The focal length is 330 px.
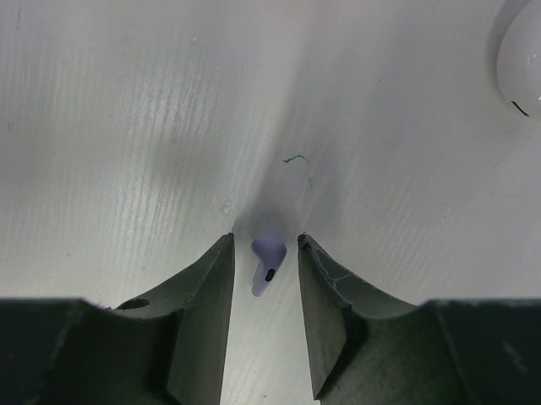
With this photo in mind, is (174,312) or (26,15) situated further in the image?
(26,15)

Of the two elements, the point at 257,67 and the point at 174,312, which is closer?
the point at 174,312

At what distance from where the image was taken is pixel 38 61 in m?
0.132

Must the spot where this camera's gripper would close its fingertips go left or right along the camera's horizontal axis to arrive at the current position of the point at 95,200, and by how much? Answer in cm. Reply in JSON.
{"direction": "left", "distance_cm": 7.8}

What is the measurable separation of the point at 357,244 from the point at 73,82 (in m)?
0.141

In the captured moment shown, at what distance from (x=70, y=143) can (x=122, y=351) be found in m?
0.130

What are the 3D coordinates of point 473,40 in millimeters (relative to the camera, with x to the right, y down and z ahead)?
(78, -63, 125)

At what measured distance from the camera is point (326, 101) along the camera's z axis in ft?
0.438

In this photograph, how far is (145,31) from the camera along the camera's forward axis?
127mm

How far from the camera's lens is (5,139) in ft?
0.468

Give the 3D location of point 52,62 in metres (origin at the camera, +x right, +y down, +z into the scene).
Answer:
(-0.088, -0.057, 0.132)

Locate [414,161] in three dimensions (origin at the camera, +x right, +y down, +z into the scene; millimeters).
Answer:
(62, -18, 140)

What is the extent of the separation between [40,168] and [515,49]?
196 millimetres

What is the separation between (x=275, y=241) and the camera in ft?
0.505

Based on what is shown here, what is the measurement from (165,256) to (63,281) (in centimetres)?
5.6

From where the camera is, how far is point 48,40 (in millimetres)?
129

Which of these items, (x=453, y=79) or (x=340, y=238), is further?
(x=340, y=238)

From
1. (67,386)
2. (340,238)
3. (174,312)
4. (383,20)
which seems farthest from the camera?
(340,238)

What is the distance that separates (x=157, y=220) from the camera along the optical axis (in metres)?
0.153

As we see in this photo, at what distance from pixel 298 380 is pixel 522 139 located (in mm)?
160

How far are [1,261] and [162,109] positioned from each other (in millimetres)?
116

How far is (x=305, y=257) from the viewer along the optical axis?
0.120 metres

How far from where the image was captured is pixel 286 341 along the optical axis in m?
0.172

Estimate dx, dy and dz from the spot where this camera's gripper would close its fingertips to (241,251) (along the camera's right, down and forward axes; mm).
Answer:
(-12, 6, 7)

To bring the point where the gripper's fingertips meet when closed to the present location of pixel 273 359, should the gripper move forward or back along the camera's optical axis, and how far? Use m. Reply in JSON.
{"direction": "forward", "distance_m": 0.027}

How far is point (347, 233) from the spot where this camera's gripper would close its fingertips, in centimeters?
3.8

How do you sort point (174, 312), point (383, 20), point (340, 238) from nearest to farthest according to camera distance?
point (174, 312), point (383, 20), point (340, 238)
